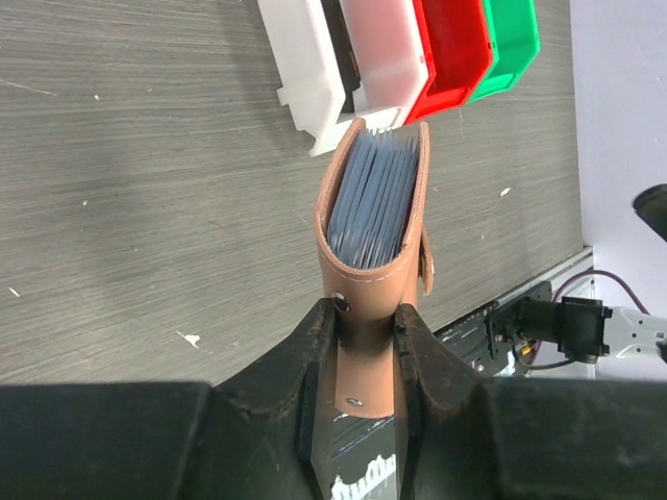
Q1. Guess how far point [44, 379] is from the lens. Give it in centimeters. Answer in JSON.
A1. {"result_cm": 31}

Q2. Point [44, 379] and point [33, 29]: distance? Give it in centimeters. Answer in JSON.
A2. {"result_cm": 22}

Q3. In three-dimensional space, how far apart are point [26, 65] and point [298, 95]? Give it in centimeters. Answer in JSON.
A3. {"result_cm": 19}

